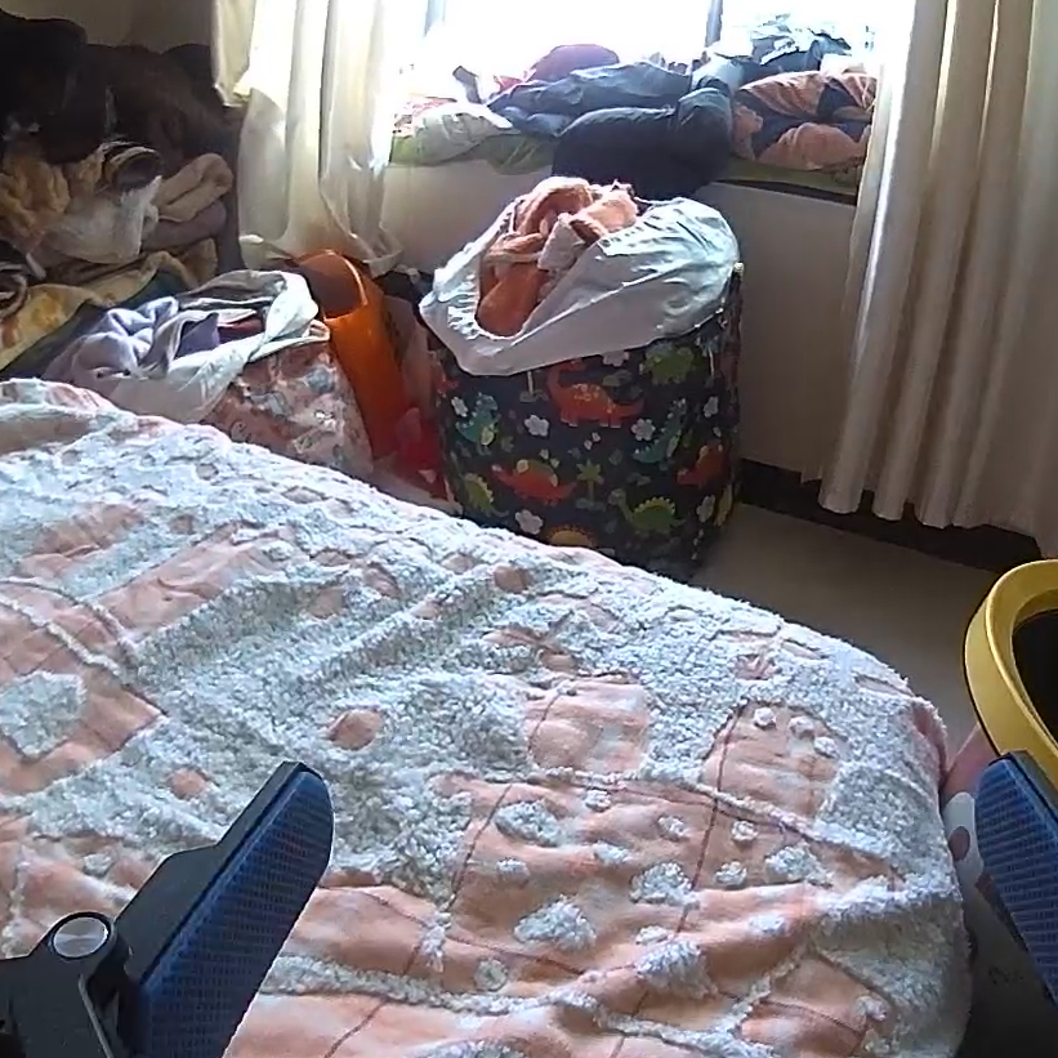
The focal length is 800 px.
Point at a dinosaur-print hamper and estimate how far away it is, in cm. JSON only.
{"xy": [612, 455], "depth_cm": 118.4}
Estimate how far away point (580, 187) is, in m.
1.133
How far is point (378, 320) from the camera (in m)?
1.508
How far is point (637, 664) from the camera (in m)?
0.351
